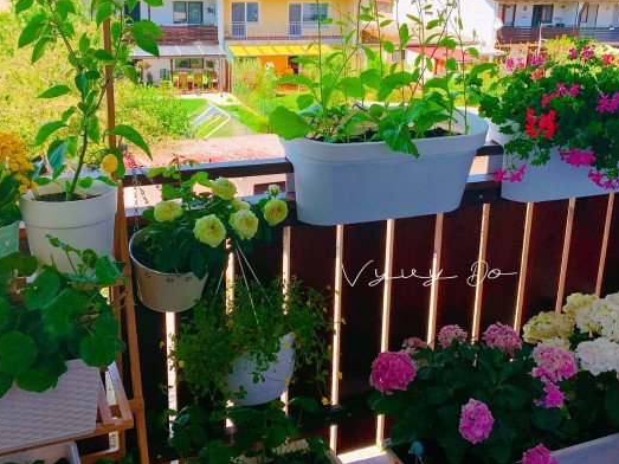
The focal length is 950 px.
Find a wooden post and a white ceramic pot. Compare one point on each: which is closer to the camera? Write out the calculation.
Wooden post: at (127, 284), depth ≈ 224.4 cm
White ceramic pot: at (382, 175), depth ≈ 247.2 cm
Depths: 224.4 < 247.2
Closer to the camera: wooden post
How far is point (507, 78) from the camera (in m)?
2.66
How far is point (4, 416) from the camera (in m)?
2.00
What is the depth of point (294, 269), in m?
2.73
